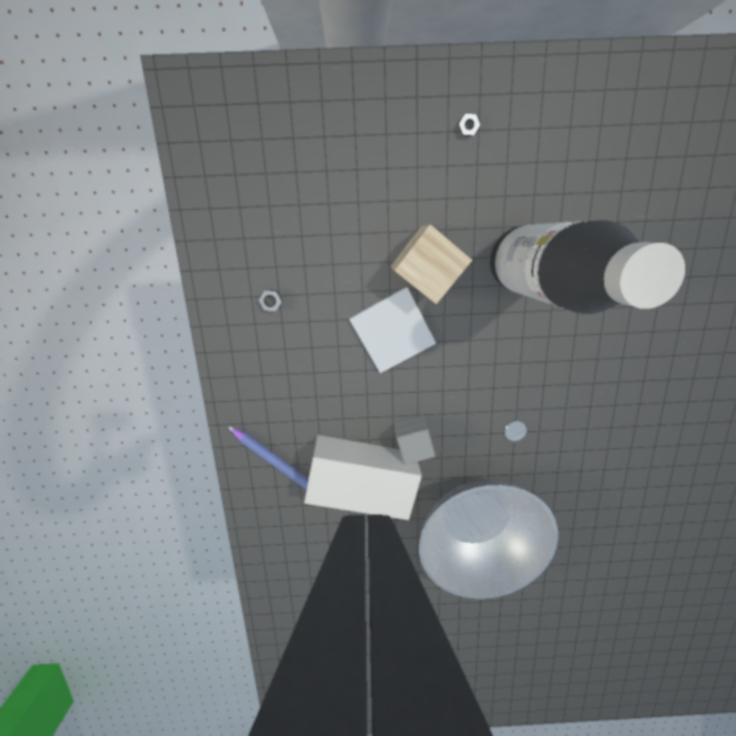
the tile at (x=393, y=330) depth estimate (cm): 35
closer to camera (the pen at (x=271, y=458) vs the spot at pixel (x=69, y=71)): pen at (x=271, y=458)
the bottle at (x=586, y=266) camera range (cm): 21
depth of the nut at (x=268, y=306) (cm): 34
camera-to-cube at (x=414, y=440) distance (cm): 35
